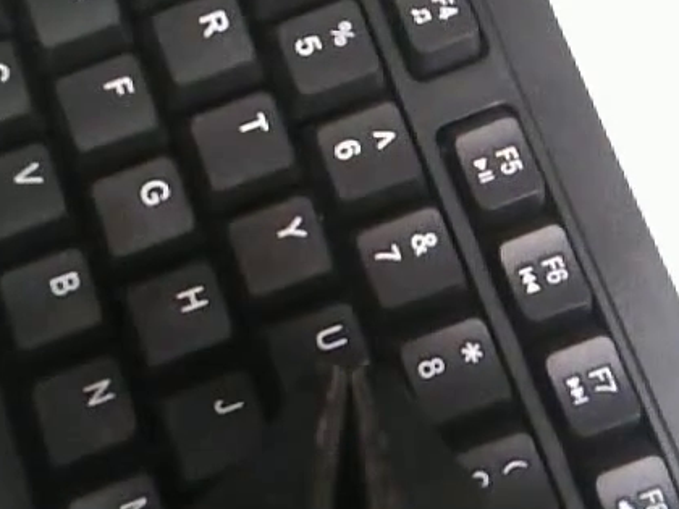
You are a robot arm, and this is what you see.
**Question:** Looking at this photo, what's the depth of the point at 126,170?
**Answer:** 13.3 centimetres

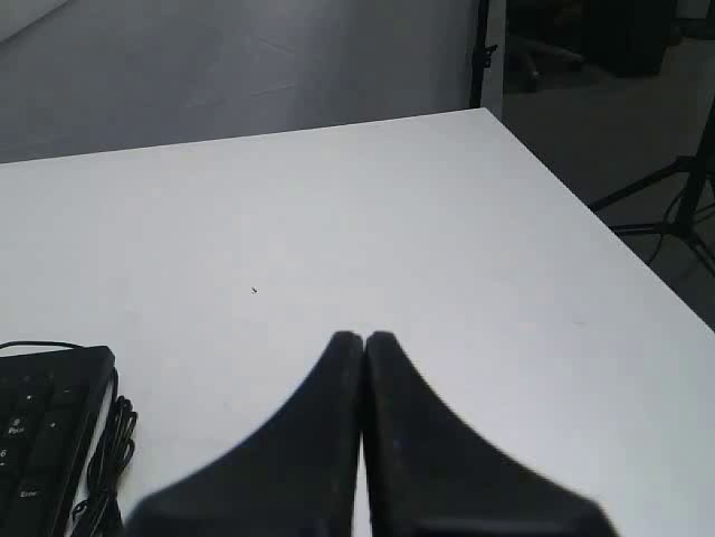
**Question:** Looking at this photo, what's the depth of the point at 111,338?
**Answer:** 37.4 centimetres

